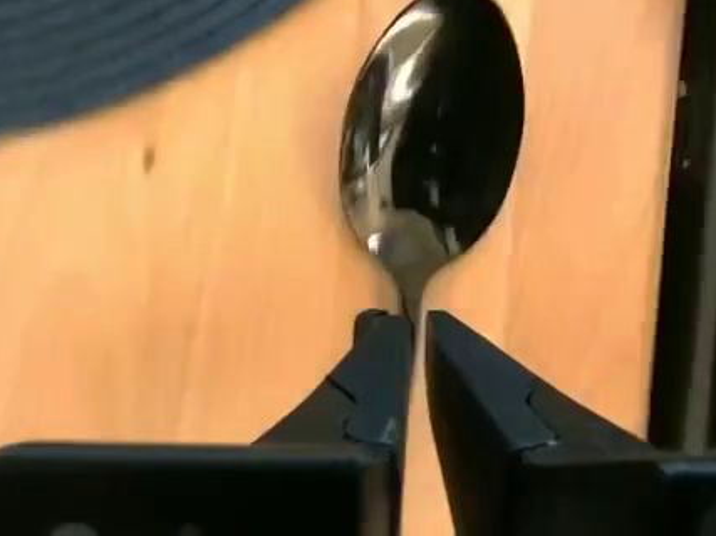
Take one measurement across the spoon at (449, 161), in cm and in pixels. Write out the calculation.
True span: about 4.7 cm
Endpoints: (344, 135), (511, 177)
Apparent span = sqrt((511 - 344)^2 + (177 - 135)^2) = 172 px
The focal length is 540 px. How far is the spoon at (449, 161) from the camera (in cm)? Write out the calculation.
Depth = focal length * true span / apparent span = 540 * 4.7 / 172 = 14.8 cm
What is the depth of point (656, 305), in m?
0.163
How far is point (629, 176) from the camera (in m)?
0.163
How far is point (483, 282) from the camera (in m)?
0.156
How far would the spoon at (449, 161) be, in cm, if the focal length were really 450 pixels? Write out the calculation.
Depth = focal length * true span / apparent span = 450 * 4.7 / 172 = 12.3 cm
